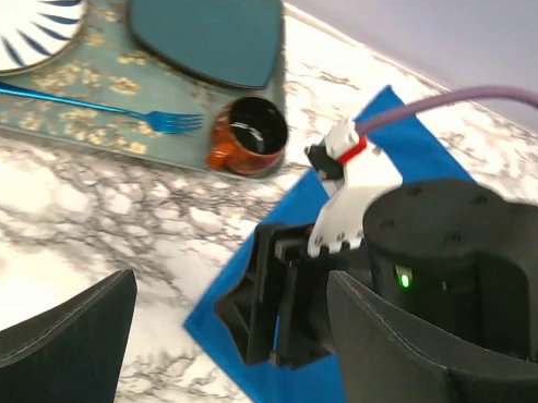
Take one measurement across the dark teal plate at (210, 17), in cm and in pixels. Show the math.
Actual span ≈ 19.3 cm
Edge pixels: (130, 2), (283, 38)
Apparent span = sqrt((283 - 130)^2 + (38 - 2)^2) = 157 px
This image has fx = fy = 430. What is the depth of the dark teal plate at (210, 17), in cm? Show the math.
Depth = focal length * actual span / apparent span = 430 * 19.3 / 157 = 52.9 cm
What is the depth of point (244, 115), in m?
0.47
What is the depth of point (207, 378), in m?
0.41
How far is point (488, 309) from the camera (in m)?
0.16
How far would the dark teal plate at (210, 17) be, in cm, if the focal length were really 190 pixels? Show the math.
Depth = focal length * actual span / apparent span = 190 * 19.3 / 157 = 23.4 cm
